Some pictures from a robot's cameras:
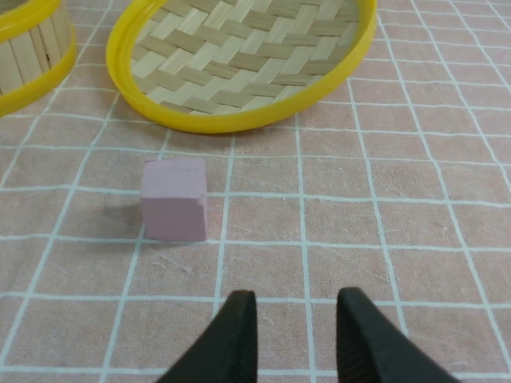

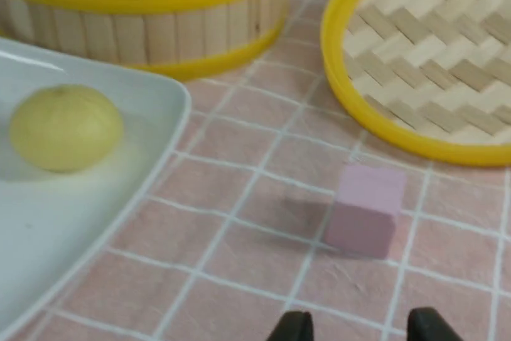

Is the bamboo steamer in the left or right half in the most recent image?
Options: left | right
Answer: left
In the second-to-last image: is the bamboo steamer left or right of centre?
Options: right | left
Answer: left
